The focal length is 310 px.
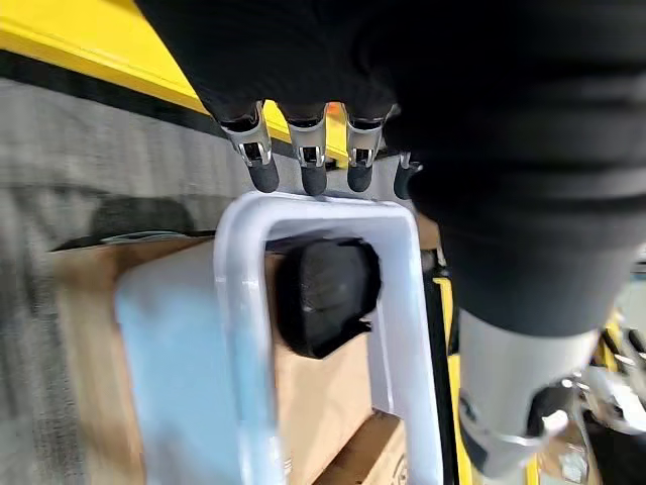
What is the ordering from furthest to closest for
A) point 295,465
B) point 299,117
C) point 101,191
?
point 101,191 → point 295,465 → point 299,117

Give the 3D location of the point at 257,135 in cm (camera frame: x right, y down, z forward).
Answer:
(-3.2, -5.4, 13.6)

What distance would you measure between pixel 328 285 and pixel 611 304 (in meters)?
0.32

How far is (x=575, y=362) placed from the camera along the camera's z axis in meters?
0.07

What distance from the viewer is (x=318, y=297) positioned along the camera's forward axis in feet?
1.17

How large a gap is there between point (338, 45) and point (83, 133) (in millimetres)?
620

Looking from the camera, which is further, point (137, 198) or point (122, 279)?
point (137, 198)

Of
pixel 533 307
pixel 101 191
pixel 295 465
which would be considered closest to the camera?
pixel 533 307

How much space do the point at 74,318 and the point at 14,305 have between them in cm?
8.3

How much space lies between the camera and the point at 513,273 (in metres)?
0.06

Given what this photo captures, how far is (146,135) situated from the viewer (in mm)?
588

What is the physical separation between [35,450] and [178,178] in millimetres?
489

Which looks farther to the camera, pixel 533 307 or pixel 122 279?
pixel 122 279

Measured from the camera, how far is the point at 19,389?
1.414 ft

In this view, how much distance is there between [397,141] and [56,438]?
0.64 meters

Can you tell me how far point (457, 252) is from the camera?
68 mm

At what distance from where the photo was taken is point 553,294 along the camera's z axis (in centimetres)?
6.0

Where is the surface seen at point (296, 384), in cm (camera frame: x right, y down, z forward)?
(-3.6, 12.9, 32.8)

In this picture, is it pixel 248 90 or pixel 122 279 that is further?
pixel 122 279

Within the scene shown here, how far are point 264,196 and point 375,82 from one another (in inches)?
7.02

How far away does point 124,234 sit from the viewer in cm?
54.7

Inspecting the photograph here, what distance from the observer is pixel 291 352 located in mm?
320

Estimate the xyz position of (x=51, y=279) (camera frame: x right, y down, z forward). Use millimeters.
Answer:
(-414, 28, 466)
